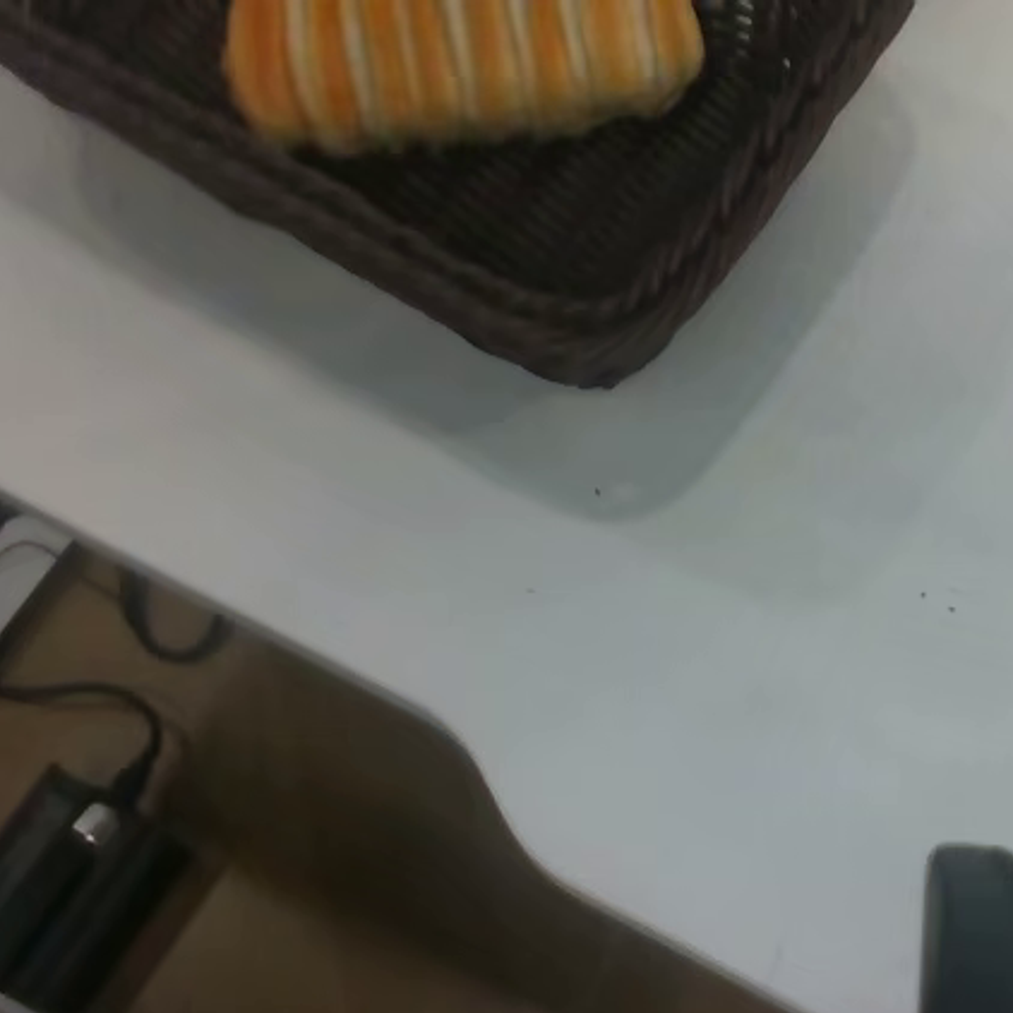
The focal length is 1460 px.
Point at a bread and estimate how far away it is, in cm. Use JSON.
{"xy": [459, 63], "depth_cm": 45.2}
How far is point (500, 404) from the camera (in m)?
0.472
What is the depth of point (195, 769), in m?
1.419
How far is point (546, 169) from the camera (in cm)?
48.9
